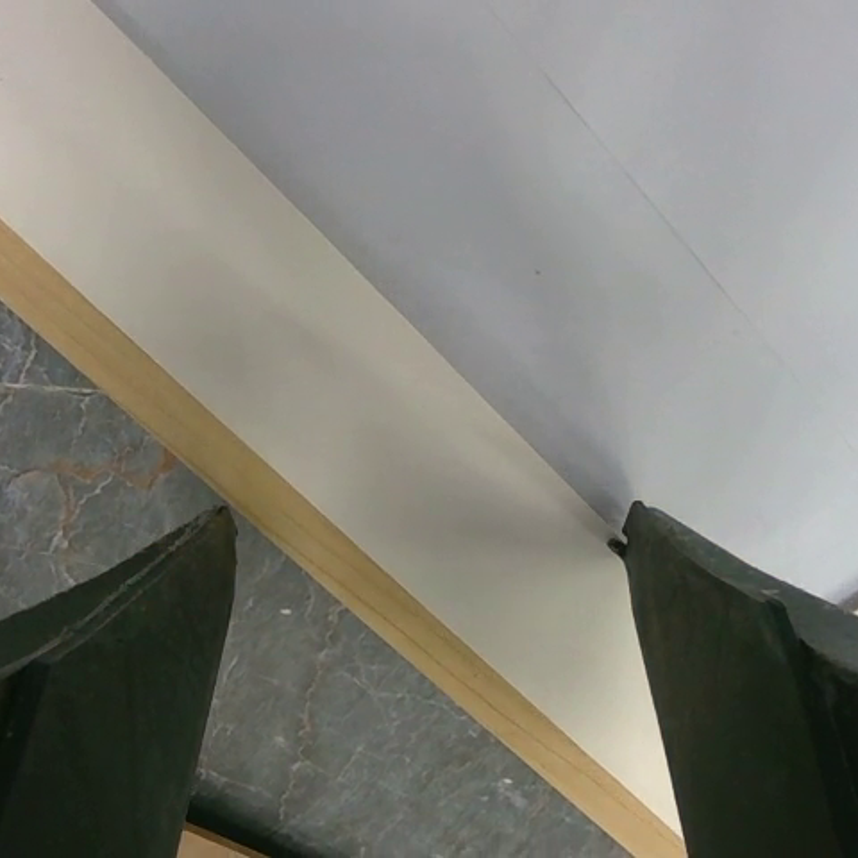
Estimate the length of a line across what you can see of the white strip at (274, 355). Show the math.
True span ≈ 3.8 cm
Endpoints: (218, 418), (353, 270)
Span in pixels = √((353 − 218)² + (418 − 270)²) = 200 px
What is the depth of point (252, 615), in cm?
18.0
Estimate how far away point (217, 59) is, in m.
0.130
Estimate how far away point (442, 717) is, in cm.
18.6
